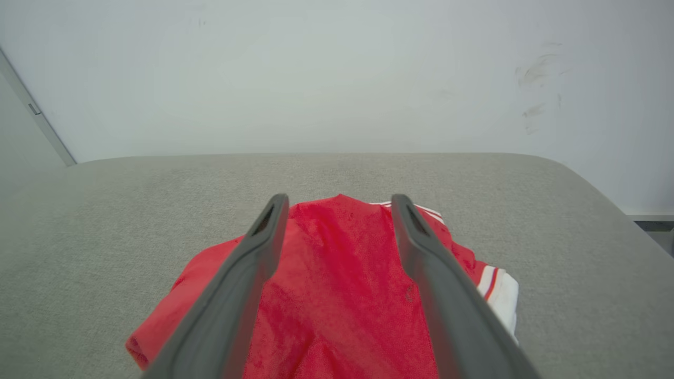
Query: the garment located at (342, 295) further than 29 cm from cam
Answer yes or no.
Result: No
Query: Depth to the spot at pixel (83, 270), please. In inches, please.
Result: About 11.4 in.
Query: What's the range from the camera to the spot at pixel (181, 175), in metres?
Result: 0.468 m.
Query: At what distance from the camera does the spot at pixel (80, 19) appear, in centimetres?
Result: Maybe 60.2 cm.
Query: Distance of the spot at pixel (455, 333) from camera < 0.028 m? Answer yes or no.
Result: No
